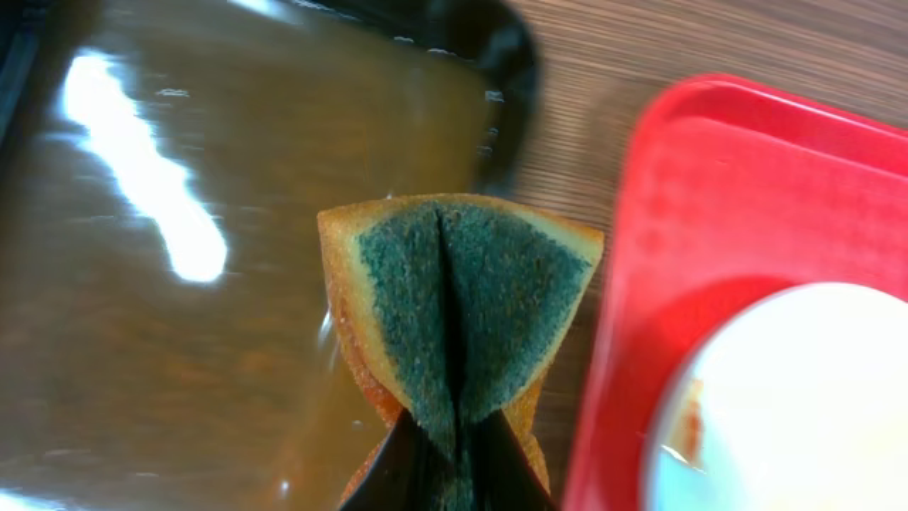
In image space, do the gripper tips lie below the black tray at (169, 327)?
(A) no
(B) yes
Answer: B
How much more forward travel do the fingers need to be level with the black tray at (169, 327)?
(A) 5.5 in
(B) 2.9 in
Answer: B
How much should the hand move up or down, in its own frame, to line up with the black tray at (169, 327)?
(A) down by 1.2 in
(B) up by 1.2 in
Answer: A
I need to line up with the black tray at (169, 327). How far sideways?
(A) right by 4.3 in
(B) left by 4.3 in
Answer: B
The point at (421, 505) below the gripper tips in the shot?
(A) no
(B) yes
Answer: B
